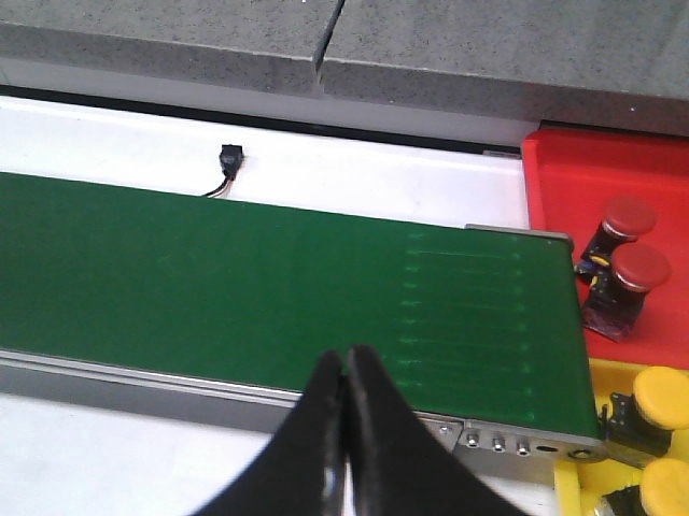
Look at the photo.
Q1. Which side of the image, right or left, is farther from the red button @ column 642, row 268?
A1. left

Q2. If an object sitting exactly at the photo's centre swapped places with the red button @ column 642, row 268, which way would the red button @ column 642, row 268 move, right or left?
A2. left

